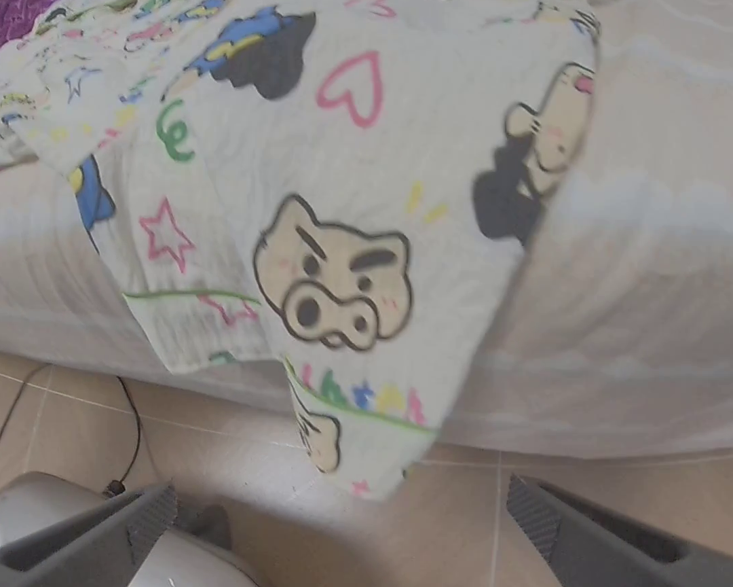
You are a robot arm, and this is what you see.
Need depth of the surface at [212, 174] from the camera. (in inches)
That's 3.8in.
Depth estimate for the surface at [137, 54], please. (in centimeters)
Close to 13.2cm.
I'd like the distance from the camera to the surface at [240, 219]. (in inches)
It's 3.8in away.
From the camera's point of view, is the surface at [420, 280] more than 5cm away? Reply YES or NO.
YES
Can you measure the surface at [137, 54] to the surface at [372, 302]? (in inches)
Somewhere around 6.6in.
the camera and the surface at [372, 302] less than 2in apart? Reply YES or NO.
NO
